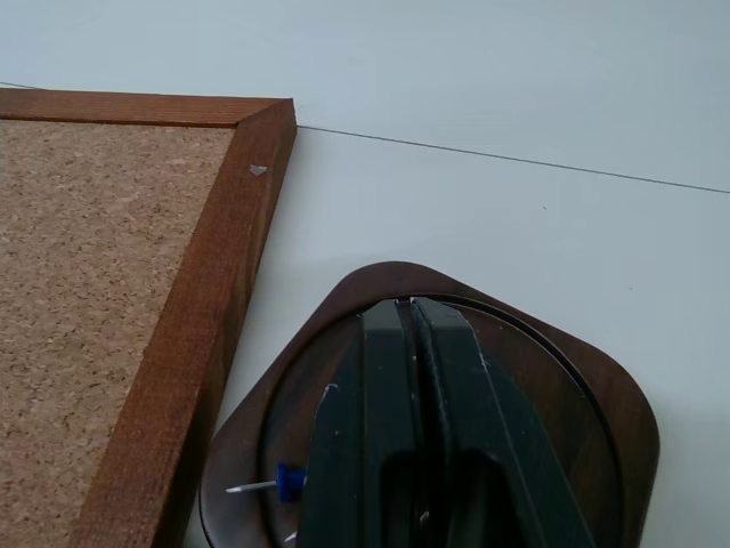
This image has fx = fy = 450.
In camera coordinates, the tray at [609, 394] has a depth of 11.5cm.
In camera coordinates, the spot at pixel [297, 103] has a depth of 20.8cm.
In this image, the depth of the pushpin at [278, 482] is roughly 10.3cm.
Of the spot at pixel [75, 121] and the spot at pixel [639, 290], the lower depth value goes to the spot at pixel [639, 290].
